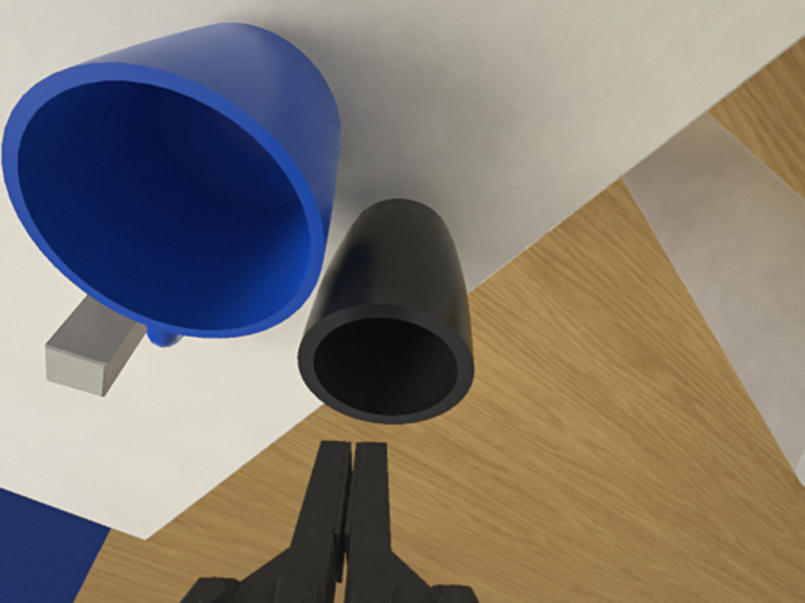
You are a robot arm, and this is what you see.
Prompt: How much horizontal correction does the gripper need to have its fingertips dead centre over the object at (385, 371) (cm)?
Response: about 1.0 centimetres

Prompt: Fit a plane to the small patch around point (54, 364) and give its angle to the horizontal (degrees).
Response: about 0 degrees

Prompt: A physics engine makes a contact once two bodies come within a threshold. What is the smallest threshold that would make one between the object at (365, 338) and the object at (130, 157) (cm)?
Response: about 0.6 centimetres

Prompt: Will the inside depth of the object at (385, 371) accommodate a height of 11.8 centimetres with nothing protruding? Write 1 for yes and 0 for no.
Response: 0

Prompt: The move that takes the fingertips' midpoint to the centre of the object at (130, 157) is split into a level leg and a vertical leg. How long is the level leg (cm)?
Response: about 6.9 centimetres

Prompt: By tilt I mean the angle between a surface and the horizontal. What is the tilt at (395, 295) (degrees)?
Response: about 90 degrees

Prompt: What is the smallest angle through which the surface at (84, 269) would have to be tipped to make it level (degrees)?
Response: about 87 degrees

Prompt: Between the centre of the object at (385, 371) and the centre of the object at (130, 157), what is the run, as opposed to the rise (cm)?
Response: about 6.8 centimetres

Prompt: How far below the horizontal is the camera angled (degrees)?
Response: about 50 degrees

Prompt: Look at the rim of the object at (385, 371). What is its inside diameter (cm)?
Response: about 4.2 centimetres

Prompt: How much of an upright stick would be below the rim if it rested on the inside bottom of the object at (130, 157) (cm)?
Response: about 5.8 centimetres

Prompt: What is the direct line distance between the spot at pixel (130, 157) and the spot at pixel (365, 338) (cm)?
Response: about 9.3 centimetres

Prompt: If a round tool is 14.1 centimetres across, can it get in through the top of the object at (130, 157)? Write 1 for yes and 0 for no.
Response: 0

